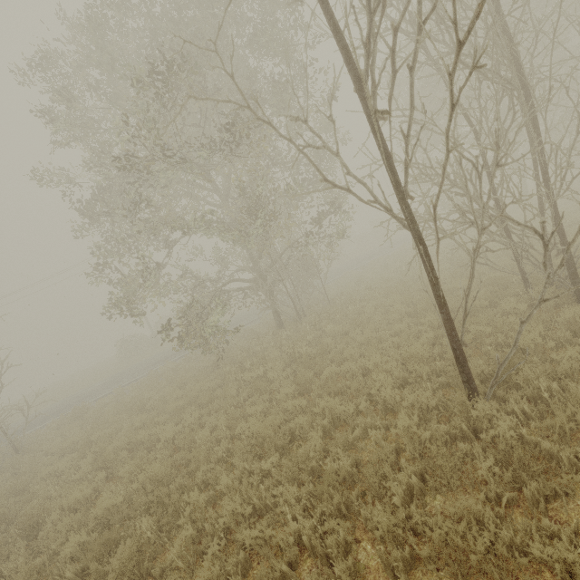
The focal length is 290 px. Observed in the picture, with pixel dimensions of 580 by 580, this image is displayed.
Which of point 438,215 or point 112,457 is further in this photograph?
point 112,457

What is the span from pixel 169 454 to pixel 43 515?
302 centimetres

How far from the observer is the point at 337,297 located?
1597cm

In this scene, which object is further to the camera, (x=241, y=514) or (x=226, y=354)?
(x=226, y=354)

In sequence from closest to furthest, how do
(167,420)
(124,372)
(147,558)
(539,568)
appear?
(539,568) < (147,558) < (167,420) < (124,372)

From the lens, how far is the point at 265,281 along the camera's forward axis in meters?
15.1

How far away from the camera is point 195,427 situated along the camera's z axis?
889 cm

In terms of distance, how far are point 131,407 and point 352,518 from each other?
12180 millimetres

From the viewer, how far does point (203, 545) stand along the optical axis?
4641 mm

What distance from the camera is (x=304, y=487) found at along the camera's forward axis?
4.73 metres

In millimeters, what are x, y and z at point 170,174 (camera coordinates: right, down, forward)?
(-3769, -3654, 9172)

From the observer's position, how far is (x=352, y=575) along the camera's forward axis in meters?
3.50

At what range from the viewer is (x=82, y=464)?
937 centimetres

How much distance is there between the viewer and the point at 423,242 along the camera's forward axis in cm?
441

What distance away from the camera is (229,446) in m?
6.97

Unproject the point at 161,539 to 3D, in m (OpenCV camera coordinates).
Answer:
(-2.32, 4.52, 5.25)

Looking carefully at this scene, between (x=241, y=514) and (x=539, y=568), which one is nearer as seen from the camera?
(x=539, y=568)

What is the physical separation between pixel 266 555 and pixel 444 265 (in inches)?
550

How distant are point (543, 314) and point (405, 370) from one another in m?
3.30

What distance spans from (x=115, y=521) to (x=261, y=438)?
11.9ft

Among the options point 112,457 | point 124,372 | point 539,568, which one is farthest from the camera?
point 124,372

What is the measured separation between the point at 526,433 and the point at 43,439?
19704 mm

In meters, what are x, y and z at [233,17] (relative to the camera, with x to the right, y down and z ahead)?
(-2.11, -10.12, 10.78)
